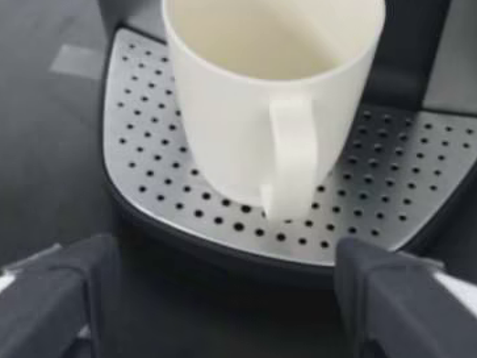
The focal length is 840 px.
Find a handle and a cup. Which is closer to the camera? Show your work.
Handle: pixel (287, 195), depth ≈ 29.9 cm
Cup: pixel (275, 13), depth ≈ 34.1 cm
Compare the depths: 29.9 < 34.1
Closer to the camera: handle
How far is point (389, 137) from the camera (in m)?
0.376
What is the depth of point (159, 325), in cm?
36.1
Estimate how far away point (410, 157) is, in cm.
37.0
